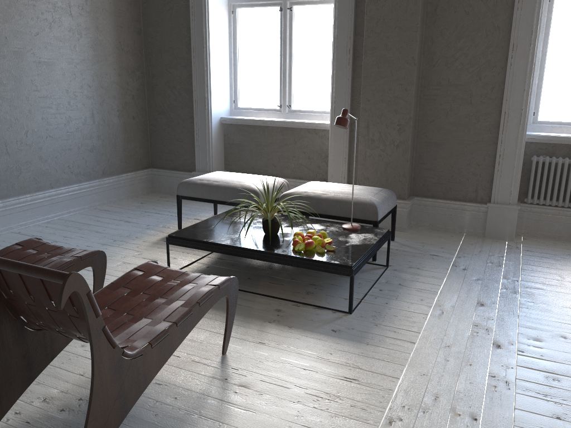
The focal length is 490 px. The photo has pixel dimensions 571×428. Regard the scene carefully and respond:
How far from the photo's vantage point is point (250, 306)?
293 cm

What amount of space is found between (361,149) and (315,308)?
1.99 metres

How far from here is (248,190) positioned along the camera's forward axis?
4.02 meters

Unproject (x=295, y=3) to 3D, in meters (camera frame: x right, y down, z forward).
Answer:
(-0.12, -2.14, 5.03)

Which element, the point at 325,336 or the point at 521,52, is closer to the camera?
the point at 325,336

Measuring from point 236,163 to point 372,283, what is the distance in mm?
2745

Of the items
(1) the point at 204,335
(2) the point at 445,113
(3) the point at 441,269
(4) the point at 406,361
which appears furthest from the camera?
(2) the point at 445,113

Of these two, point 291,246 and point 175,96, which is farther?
point 175,96

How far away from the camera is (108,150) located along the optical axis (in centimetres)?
514

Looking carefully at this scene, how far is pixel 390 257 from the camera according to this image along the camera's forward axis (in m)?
3.80

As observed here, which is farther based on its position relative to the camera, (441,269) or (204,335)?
(441,269)

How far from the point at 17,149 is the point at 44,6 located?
126 centimetres

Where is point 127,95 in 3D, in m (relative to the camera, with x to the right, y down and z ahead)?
(-1.92, -1.27, 5.29)

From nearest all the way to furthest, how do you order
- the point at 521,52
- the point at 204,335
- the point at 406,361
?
the point at 406,361 → the point at 204,335 → the point at 521,52

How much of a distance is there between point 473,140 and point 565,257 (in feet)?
3.94

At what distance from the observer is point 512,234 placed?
4260 mm

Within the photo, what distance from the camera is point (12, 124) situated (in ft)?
13.6

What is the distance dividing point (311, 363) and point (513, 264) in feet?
6.79

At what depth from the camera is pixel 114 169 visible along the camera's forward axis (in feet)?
17.2

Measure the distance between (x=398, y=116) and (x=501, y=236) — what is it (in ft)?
4.50

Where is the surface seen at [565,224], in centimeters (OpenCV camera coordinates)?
(226, 9, 431)

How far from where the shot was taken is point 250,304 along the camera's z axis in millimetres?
2948

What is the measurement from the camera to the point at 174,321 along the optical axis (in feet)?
6.62
